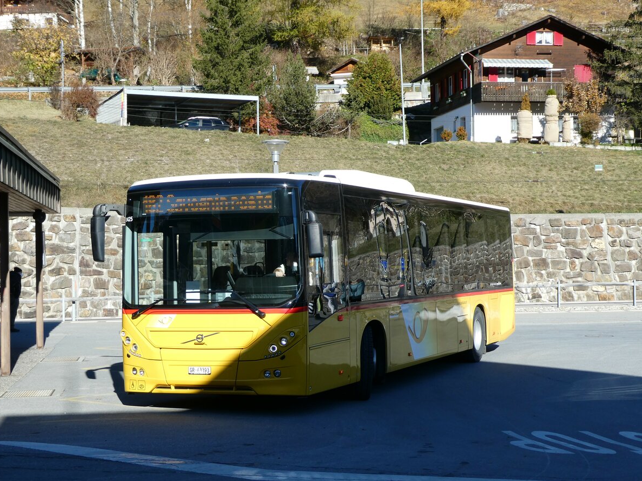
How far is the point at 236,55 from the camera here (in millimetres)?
55994

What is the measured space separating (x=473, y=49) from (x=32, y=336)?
44.9m

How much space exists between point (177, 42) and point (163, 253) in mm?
74096

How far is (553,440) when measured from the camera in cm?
795

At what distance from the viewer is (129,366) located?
378 inches

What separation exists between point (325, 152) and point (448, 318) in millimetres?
29990

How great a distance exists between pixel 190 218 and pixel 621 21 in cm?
5753

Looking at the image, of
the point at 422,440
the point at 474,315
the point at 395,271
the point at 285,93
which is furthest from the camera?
the point at 285,93

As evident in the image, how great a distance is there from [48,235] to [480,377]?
59.1 feet

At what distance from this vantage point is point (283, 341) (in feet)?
29.7

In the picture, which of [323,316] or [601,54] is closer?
[323,316]

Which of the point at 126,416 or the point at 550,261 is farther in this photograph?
the point at 550,261

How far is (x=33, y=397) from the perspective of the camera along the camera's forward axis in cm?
1093

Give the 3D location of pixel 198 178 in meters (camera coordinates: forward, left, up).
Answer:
(9.67, 1.47, 0.75)

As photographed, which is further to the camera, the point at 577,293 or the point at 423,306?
the point at 577,293

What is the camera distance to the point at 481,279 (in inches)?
598

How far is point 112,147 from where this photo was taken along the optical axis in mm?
38802

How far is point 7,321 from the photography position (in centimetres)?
1313

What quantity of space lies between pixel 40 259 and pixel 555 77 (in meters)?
51.0

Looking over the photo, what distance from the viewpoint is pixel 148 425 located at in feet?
28.9

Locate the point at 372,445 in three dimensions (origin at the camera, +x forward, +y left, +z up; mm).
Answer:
(7762, -492, -1980)

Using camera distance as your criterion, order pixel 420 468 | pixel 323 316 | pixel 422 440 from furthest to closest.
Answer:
pixel 323 316 → pixel 422 440 → pixel 420 468

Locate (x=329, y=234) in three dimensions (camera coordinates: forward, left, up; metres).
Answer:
(9.79, -0.11, 0.07)
